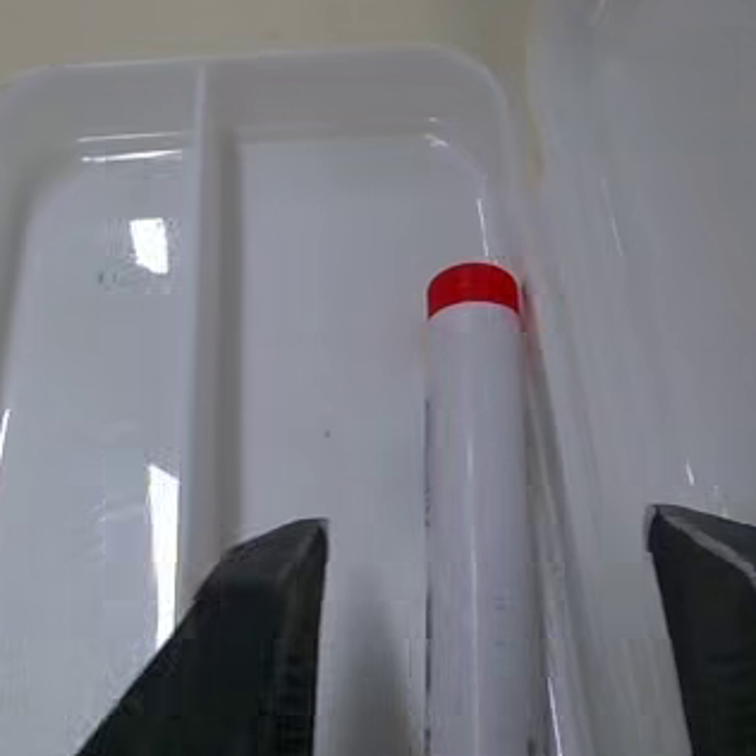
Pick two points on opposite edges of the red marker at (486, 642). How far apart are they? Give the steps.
Real size ≈ 1.2 cm
Opposite edges: (429, 642), (537, 642)
Size in the image = 537 - 429 = 108 px
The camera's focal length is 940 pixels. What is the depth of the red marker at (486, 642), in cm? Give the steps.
Distance from the camera = focal length · real size / size in the image = 940 · 1.2 / 108 = 10.4 cm
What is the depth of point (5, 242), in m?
0.152
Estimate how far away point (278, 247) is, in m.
0.152
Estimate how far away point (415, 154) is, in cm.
16.0
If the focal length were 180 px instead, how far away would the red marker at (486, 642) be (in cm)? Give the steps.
Distance from the camera = focal length · real size / size in the image = 180 · 1.2 / 108 = 2.0 cm
